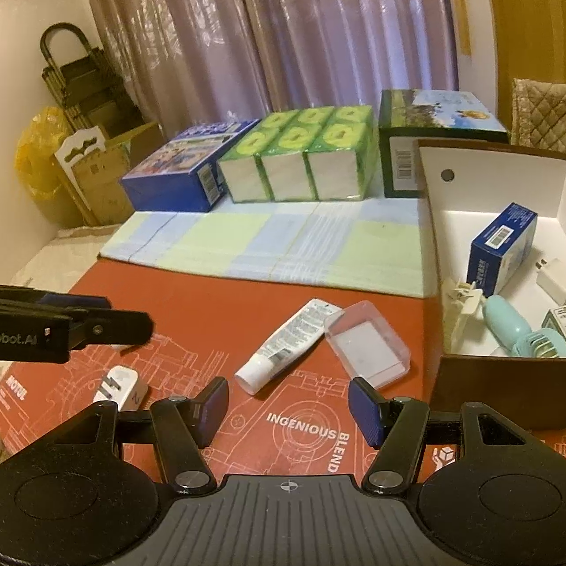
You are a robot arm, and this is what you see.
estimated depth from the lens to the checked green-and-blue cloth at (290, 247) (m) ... 0.468
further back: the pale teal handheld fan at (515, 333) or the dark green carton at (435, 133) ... dark green carton
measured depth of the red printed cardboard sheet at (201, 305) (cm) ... 43.3
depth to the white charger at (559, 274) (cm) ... 29.0
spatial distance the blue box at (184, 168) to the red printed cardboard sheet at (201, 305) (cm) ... 29.3
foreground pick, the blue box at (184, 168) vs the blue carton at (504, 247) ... blue carton
